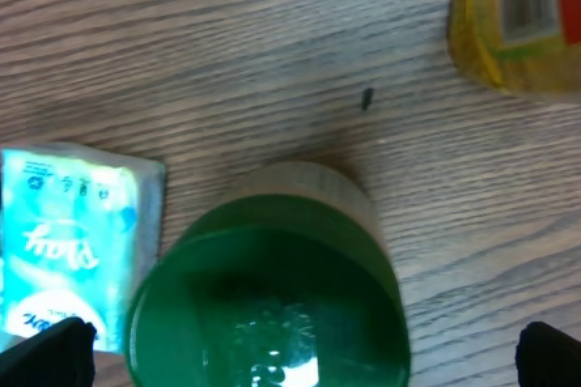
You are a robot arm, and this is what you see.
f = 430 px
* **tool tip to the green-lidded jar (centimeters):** 1
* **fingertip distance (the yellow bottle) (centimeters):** 8
